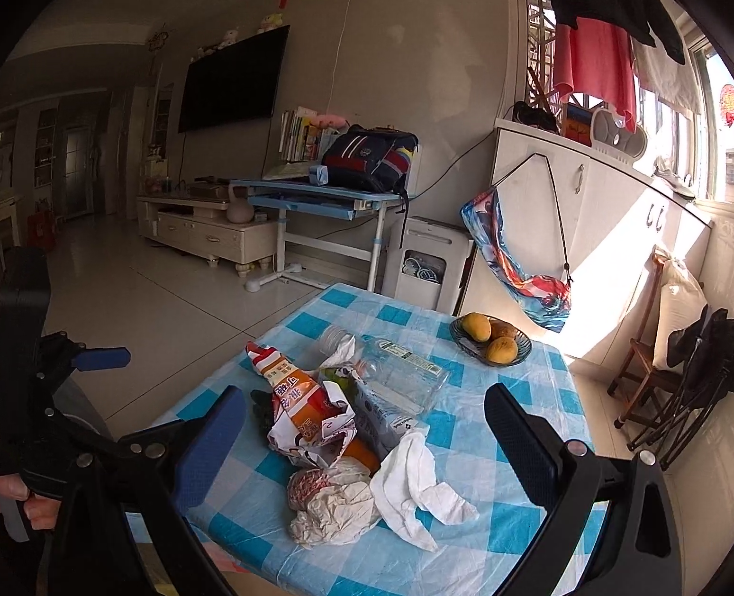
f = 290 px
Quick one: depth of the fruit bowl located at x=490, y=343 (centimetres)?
Approximately 43.6 centimetres.
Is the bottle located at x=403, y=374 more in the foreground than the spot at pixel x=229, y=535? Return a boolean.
false
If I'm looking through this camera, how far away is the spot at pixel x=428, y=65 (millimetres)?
Roughly 1117 millimetres from the viewpoint.
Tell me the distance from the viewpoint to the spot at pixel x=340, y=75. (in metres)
That's 1.308 metres.
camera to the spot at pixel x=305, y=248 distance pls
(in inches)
About 68.6 inches from the camera.
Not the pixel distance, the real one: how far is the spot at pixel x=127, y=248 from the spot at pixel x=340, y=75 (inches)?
They're about 87.1 inches apart.
